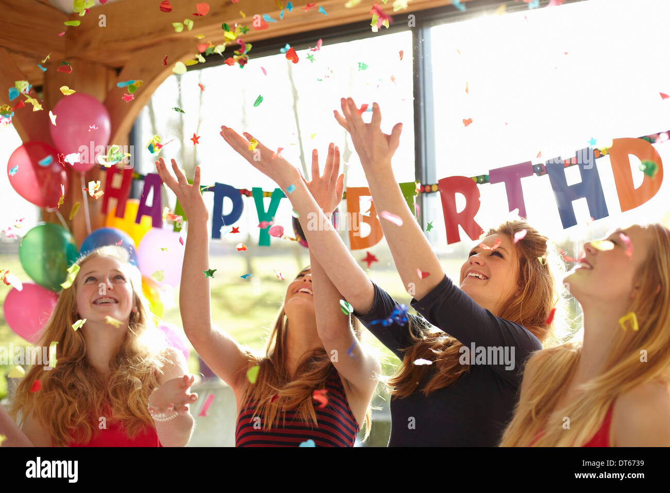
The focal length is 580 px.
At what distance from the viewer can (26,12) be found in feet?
8.24

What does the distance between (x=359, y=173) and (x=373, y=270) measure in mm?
398

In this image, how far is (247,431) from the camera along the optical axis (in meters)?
1.54

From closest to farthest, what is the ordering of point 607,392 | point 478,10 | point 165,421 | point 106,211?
point 607,392 < point 165,421 < point 478,10 < point 106,211

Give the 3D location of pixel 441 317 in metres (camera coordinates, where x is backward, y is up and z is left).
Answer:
(-1.25, -0.15, -0.23)

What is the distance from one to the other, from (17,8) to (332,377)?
2.13 metres

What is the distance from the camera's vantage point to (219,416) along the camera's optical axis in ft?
8.98

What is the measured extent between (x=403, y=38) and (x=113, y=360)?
1.55 metres

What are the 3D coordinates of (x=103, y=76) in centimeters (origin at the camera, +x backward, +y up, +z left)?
(-275, 80, 109)

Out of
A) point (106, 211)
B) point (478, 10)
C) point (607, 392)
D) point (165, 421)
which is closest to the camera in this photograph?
point (607, 392)

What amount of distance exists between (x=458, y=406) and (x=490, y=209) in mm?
841

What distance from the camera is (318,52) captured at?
2385 millimetres

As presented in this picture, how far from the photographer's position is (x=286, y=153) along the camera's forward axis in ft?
7.63

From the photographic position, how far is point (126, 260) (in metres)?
2.08

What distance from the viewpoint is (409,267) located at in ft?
4.12

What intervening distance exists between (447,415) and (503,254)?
17.0 inches

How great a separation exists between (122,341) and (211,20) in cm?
132

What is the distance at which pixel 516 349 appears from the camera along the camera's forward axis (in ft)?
4.25

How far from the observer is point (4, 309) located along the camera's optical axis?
2248 mm

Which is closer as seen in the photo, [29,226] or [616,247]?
[616,247]

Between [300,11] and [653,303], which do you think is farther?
[300,11]

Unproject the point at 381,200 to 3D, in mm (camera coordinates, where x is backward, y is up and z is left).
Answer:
(-1273, 99, -102)

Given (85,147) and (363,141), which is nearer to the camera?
(363,141)
